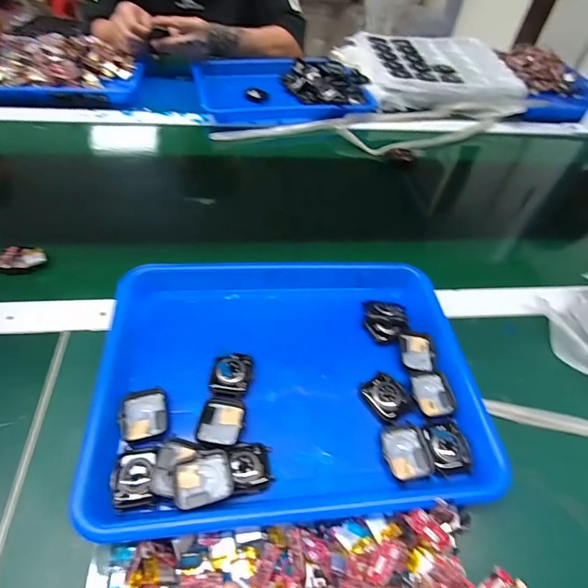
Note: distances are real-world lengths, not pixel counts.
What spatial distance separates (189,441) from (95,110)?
63.5 cm

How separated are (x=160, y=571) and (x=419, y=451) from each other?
0.700ft

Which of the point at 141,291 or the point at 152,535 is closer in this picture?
the point at 152,535

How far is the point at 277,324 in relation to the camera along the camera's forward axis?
0.41 m

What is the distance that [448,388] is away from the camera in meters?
0.36

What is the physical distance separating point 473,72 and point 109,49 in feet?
2.41

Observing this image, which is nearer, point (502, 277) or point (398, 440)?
point (398, 440)

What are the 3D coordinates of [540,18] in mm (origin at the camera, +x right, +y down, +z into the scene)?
(830, -928, 1300)

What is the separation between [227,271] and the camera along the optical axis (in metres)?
0.43

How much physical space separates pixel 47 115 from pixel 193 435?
2.265 feet

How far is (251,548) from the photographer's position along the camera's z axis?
0.28 meters

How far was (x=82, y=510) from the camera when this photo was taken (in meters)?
0.26

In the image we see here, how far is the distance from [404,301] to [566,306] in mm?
202

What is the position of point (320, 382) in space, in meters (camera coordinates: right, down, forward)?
(0.025, 0.083, 0.360)

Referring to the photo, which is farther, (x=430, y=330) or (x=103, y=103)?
(x=103, y=103)

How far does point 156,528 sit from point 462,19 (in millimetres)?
2097

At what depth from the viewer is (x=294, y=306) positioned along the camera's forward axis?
431mm

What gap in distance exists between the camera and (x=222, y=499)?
11.21 inches

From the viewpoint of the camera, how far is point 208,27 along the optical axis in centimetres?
77.0

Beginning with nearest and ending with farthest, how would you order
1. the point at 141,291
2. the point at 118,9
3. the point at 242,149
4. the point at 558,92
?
the point at 141,291
the point at 242,149
the point at 118,9
the point at 558,92

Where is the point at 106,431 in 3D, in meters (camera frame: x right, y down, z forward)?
(-0.148, 0.108, 0.303)

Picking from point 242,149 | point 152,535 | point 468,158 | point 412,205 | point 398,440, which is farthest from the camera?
point 412,205

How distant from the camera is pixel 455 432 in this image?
1.092 ft
